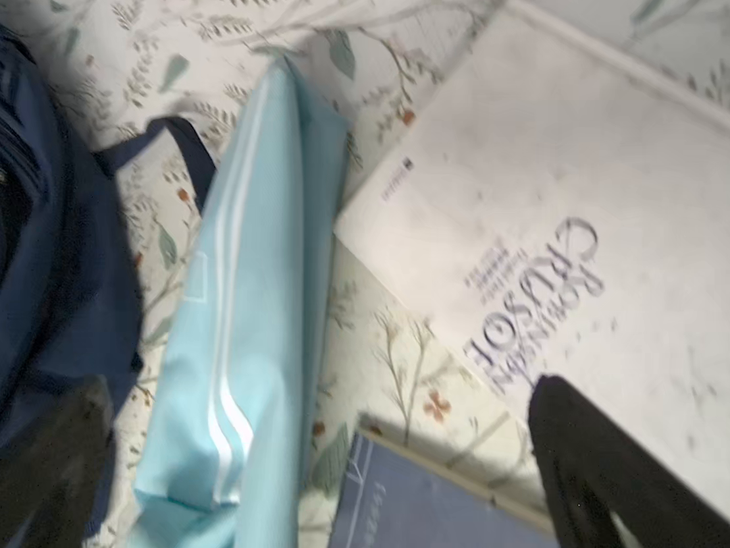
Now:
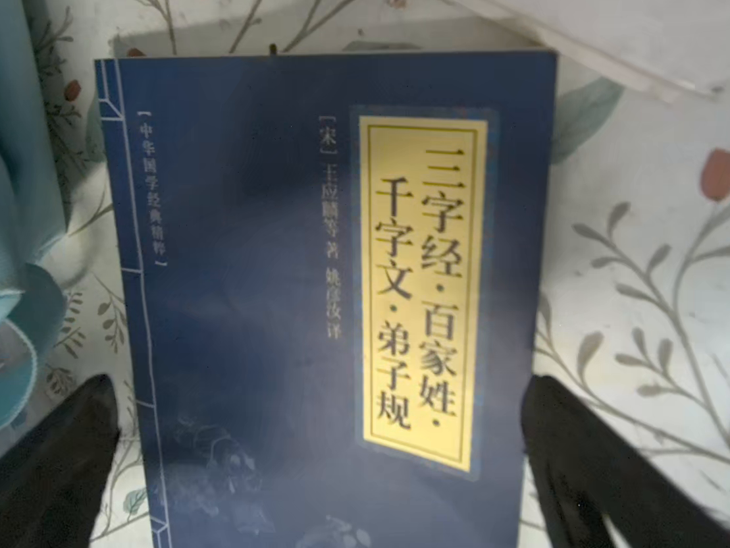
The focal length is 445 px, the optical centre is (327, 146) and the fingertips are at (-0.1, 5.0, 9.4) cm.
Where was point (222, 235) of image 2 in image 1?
out of view
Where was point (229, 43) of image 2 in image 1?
[447, 459]
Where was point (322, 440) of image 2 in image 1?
out of view
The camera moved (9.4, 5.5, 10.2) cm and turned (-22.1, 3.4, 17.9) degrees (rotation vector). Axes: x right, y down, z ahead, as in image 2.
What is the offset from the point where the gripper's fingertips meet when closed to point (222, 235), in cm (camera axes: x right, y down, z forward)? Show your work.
Match in image 1: out of view, so can't triangulate
Depth ≈ 13.3 cm
Right of the camera ≈ -3.1 cm
Down from the camera ≈ 2.5 cm
From the fingertips = (right, down, depth) - fingertips = (-3.1, 2.5, 13.3) - (-0.1, 5.0, 9.4) = (-3.0, -2.5, 3.9) cm
Between the fingers? no
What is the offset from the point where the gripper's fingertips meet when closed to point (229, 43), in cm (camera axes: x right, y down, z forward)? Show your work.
Match in image 1: (447, 459)
Lens distortion: small
Without the rotation = (447, 459) rotated by (22.1, -3.4, -17.9) degrees = (455, 211)
Disparity in x = 455 - 229 = 226 px
Pixels from centre = 455 - 327 = 128 px
Depth = (focal length * move right - pixels from centre * move ahead) / disparity = (445 * 9.4 - 128 * 10.2) / 226 = (4183 - 1305.6) / 226 = 2877.4 / 226 = 12.7 cm
Right of the camera = (x - centre x) * depth / focal length = (229 - 327) * 12.7 / 445 = -2.8 cm
Down from the camera = (y - centre y) * depth / focal length = (43 - 146) * 12.7 / 445 = -2.9 cm
From the fingertips = (right, down, depth) - fingertips = (-2.8, -2.9, 12.7) - (-0.1, 5.0, 9.4) = (-2.7, -7.9, 3.3) cm
Between the fingers? no
